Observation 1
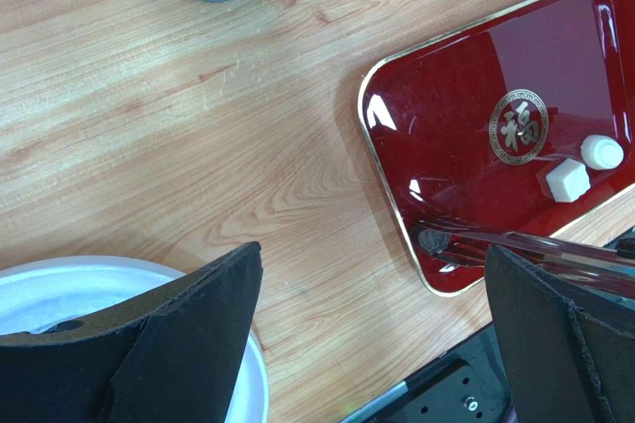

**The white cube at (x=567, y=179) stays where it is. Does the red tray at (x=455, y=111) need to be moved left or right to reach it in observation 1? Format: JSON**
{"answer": "right"}

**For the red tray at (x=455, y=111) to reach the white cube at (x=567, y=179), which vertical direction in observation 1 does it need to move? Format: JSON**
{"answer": "down"}

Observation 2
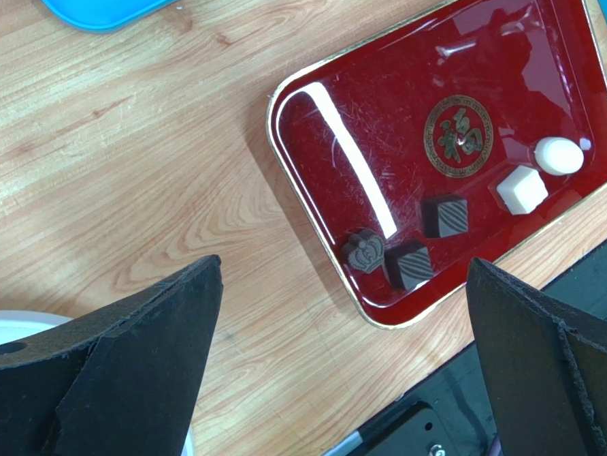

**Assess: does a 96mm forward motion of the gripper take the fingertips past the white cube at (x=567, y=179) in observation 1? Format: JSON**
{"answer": false}

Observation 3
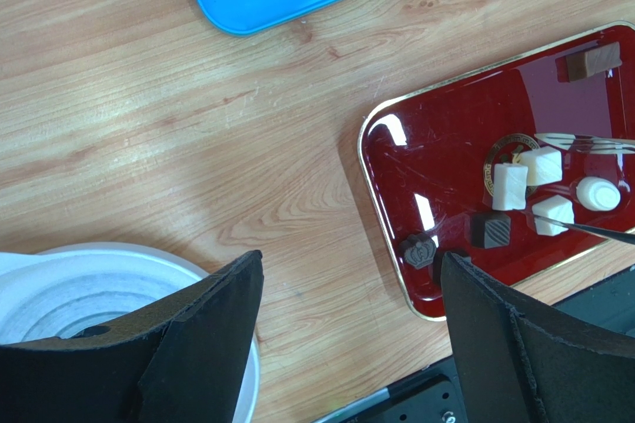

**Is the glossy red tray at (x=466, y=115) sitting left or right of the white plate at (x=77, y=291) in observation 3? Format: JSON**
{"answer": "right"}

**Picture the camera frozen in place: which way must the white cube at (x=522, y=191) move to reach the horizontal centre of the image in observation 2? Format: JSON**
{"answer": "left"}

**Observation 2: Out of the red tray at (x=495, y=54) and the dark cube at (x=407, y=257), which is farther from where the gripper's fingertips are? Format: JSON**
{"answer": "red tray"}

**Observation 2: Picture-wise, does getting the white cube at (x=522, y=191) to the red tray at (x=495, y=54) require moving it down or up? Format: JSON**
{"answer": "up"}

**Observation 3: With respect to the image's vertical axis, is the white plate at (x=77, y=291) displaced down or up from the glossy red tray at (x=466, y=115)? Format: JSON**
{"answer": "down"}

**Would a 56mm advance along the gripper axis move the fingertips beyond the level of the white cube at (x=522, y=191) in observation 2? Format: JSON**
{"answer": false}

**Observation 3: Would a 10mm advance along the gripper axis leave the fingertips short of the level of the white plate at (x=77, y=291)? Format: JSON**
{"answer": true}

